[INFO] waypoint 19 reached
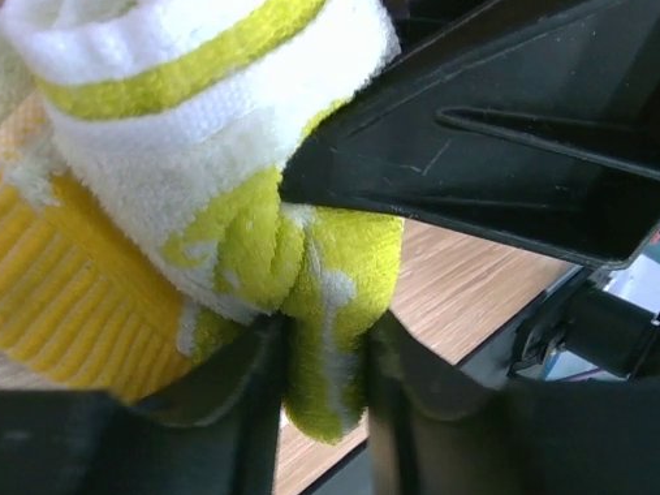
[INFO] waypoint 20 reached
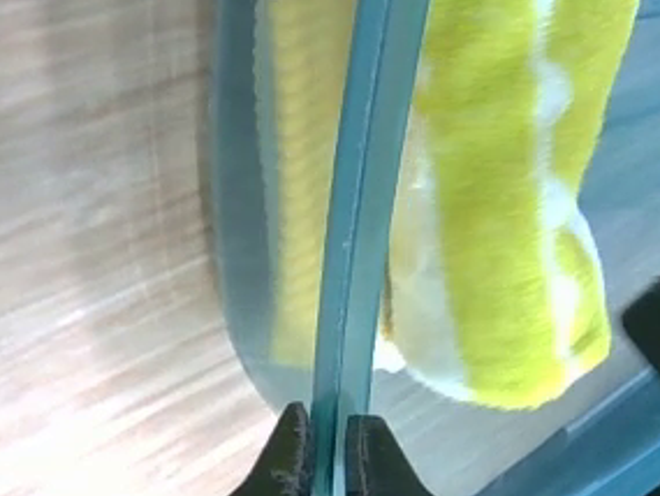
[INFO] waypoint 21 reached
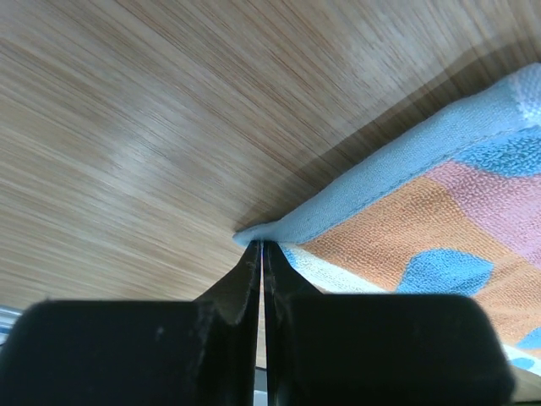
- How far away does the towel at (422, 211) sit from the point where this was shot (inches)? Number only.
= 5.1
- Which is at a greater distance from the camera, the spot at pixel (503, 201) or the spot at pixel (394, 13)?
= spot at pixel (503, 201)
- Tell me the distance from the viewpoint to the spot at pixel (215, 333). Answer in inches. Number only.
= 1.6
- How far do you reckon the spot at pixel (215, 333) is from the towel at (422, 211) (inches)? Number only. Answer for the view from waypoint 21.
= 4.4
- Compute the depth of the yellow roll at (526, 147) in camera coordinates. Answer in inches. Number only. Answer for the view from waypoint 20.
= 6.6
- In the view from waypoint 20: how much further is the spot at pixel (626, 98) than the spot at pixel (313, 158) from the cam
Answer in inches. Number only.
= 5.5
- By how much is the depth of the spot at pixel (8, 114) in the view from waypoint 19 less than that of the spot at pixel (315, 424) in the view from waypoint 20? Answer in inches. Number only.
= 2.0
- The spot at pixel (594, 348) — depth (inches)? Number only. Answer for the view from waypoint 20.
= 7.4
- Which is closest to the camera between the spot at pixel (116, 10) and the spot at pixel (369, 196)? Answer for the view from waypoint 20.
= spot at pixel (369, 196)
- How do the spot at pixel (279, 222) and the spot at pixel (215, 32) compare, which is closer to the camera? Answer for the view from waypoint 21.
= spot at pixel (215, 32)
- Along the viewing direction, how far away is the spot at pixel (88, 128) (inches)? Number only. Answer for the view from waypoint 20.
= 7.1
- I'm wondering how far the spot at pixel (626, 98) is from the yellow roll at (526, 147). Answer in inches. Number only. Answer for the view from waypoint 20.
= 6.5
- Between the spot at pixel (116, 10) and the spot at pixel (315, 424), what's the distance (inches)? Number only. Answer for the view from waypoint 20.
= 3.5
